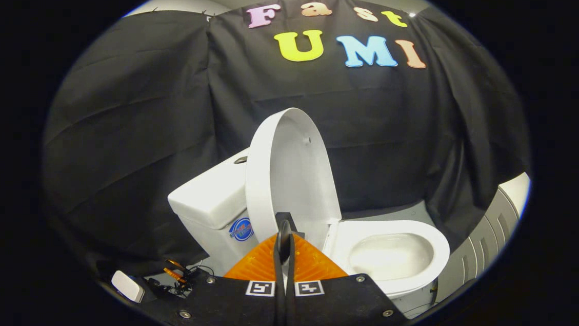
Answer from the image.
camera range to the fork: Fork not visible.
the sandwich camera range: Not found.
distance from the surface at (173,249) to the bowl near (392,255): 0.935 meters.
